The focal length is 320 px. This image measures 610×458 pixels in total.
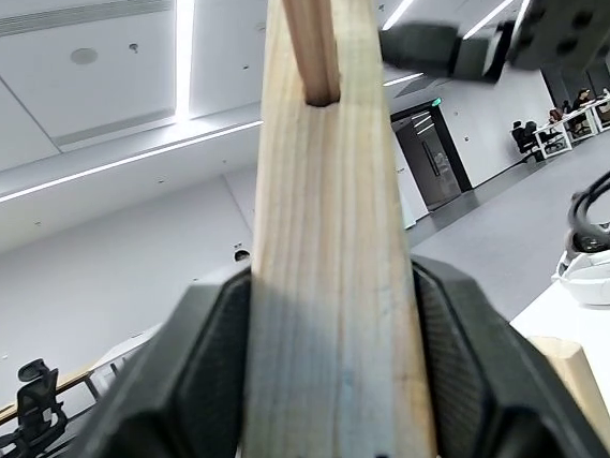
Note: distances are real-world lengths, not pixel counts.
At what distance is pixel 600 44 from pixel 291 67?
12.5 centimetres

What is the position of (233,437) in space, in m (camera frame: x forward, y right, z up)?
(0.066, -0.015, -0.044)

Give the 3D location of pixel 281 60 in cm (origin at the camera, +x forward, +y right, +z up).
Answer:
(11.2, -0.8, 5.5)

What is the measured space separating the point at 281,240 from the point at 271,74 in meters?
0.06

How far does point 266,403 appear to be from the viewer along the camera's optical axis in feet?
0.23

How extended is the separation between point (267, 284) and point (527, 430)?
57mm

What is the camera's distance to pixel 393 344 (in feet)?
0.23

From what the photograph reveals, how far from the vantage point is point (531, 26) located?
5.34 inches

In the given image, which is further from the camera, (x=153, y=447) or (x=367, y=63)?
(x=367, y=63)

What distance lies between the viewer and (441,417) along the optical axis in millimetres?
64

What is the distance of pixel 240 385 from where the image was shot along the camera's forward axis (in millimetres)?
71

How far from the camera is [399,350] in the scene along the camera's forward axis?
0.228 ft

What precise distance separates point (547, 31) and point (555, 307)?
0.72 meters

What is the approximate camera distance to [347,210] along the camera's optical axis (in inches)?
3.35

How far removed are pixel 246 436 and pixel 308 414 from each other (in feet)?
0.05

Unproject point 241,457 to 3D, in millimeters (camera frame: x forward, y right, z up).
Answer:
(66, -14, -49)

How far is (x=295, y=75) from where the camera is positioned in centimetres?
10.8

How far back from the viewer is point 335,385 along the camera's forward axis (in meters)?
0.07

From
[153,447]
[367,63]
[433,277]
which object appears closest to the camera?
[153,447]

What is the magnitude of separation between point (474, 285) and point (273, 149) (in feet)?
0.21

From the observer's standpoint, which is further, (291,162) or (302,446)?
(291,162)

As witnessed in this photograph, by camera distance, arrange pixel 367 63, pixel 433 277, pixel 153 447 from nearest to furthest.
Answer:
pixel 153 447
pixel 433 277
pixel 367 63

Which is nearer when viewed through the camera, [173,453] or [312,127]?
[173,453]
